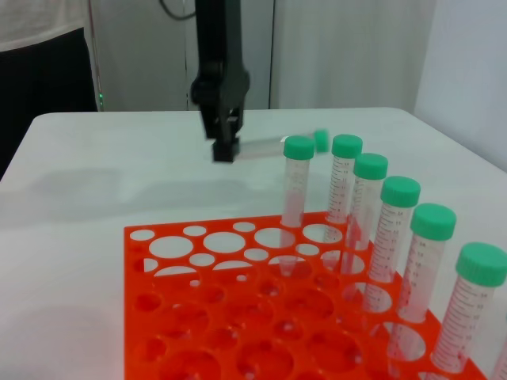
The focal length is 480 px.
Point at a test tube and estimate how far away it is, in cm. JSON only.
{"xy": [370, 166], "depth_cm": 29.2}
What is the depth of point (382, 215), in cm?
27.5
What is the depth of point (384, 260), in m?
0.286
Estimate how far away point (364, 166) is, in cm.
29.4
